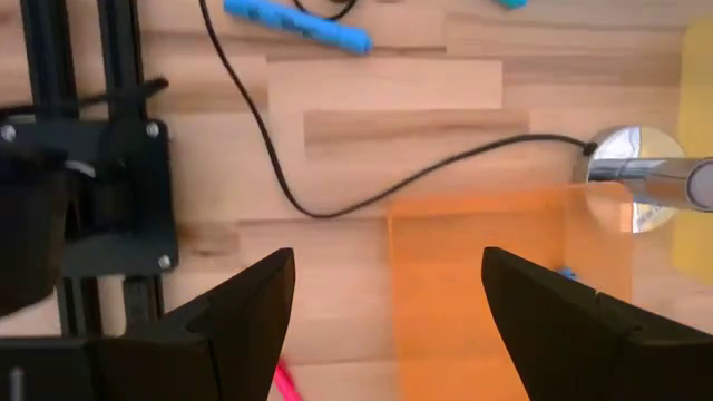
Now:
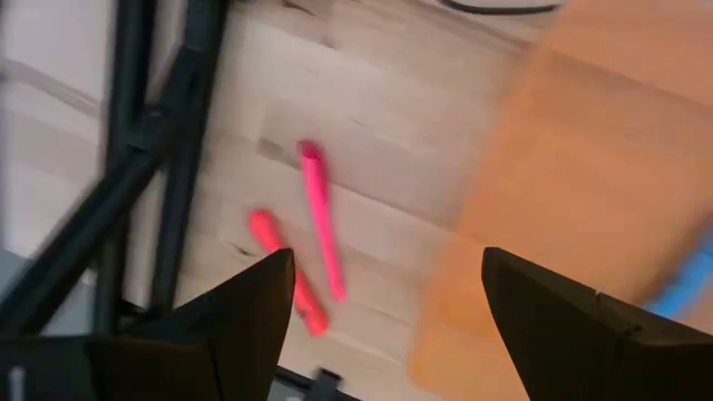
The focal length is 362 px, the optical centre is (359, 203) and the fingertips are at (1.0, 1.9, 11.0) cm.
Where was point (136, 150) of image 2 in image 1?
out of view
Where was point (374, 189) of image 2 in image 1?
[323, 355]
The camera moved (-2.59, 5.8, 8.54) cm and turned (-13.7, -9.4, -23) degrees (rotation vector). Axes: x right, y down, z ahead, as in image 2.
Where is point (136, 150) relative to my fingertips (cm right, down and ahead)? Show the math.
Same point in image 1: out of view, so can't triangulate
Depth ≈ 23.1 cm
Right of the camera ≈ -14.4 cm
Down from the camera ≈ -3.4 cm
From the fingertips = (right, down, depth) - fingertips = (-14.4, -3.4, 23.1) - (1.0, 1.9, 11.0) = (-15.4, -5.3, 12.1) cm
If I closed now, would that point be between the fingertips? no
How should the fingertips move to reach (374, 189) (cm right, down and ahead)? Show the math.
Same point in image 1: (323, 355)
Lens distortion: small
With the camera's turn undone = (323, 355) rotated by (13.7, 9.4, 23) degrees = (346, 249)
Parallax in y = 249 - 189 = 60 px
Pixels from centre = 249 - 203 = 46 px
Depth = (focal length × move down - pixels from centre × move ahead) / parallax = (362 × 5.8 - 46 × 8.54) / 60 = (2099.6 - 392.84) / 60 = 1706.76 / 60 = 28.4 cm
Right of the camera = (x - centre x) × depth / focal length = (374 - 359) × 28.4 / 362 = 1.2 cm
Down from the camera = (y - centre y) × depth / focal length = (189 - 203) × 28.4 / 362 = -1.1 cm
From the fingertips = (right, down, depth) - fingertips = (1.2, -1.1, 28.4) - (1.0, 1.9, 11.0) = (0.2, -3.0, 17.4) cm
If I closed now, would that point be between the fingertips? no
